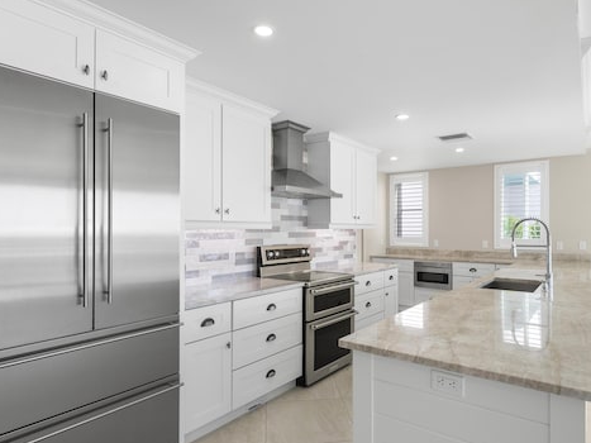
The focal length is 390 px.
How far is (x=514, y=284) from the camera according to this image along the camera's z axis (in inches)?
116

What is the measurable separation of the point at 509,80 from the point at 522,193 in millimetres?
3176

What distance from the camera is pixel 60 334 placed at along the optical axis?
5.67ft

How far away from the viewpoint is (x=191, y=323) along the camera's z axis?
2.34 meters

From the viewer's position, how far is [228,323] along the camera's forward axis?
2.58 m

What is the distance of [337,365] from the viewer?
3513 millimetres

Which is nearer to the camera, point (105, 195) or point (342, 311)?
point (105, 195)

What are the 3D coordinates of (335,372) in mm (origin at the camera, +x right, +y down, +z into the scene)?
(385, 1422, 3546)

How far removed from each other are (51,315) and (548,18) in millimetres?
2626

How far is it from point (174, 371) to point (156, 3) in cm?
186

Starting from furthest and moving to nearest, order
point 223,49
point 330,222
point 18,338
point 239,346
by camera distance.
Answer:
point 330,222 → point 239,346 → point 223,49 → point 18,338

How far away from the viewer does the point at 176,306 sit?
86.4 inches

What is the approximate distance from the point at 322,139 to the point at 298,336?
205 cm

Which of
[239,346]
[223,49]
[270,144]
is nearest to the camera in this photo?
[223,49]

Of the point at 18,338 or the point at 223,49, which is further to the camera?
the point at 223,49

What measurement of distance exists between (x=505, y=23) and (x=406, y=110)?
4.49ft

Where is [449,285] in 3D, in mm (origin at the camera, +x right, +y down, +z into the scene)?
(2141, 888, 5179)

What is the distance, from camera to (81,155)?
182cm

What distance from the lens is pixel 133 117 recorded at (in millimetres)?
2036

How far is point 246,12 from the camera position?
184cm

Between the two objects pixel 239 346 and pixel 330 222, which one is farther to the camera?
pixel 330 222

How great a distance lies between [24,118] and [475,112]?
310 cm

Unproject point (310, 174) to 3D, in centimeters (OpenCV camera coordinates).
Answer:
(17, -50, 417)
